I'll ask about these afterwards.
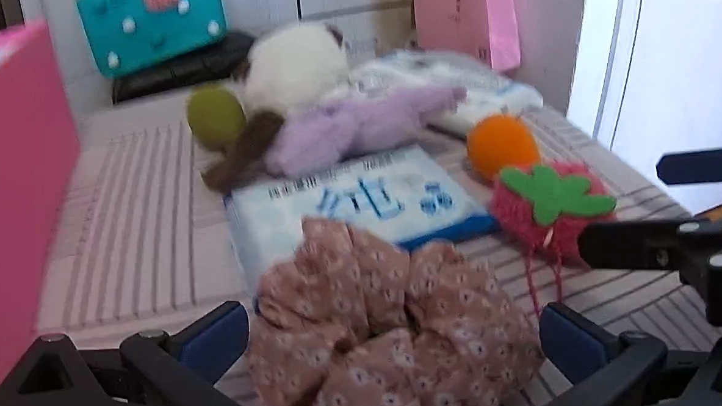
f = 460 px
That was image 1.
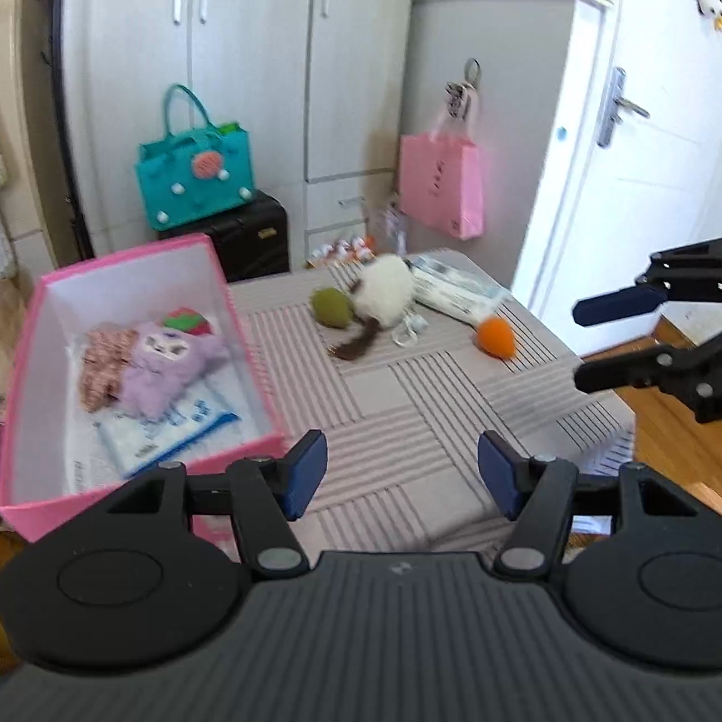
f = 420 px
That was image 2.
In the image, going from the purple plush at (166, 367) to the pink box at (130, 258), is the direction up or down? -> Up
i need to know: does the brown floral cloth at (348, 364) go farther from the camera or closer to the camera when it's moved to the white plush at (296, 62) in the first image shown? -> Farther
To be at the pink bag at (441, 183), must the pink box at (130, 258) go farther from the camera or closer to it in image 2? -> Farther
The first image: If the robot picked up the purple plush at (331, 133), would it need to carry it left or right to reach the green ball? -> Left
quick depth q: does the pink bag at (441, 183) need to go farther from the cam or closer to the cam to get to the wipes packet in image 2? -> Closer
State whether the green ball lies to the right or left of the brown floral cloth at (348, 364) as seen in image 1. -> Left
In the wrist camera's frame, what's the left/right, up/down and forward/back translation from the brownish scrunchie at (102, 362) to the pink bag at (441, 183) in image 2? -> Right: 42.5 centimetres, up: 46.7 centimetres and forward: 76.0 centimetres
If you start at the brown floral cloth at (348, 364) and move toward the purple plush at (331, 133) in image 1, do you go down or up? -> Up
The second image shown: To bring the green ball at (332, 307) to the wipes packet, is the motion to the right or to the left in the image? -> Right
